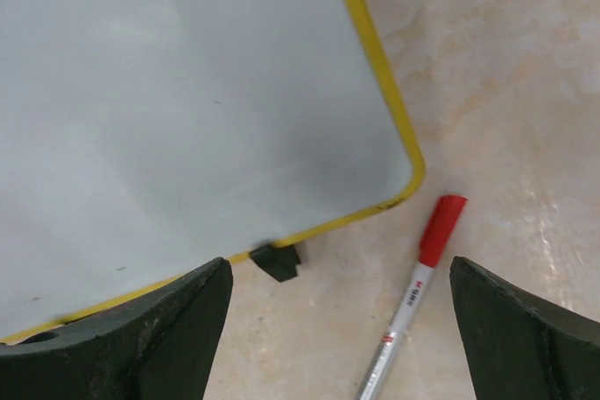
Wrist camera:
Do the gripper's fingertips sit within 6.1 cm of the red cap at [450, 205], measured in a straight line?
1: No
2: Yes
1: No
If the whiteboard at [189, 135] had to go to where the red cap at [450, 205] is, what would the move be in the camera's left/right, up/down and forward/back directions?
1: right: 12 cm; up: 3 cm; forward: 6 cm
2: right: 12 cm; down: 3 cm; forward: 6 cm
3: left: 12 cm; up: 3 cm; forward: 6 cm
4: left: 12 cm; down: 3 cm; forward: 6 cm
2: right: 12 cm; down: 3 cm; forward: 6 cm
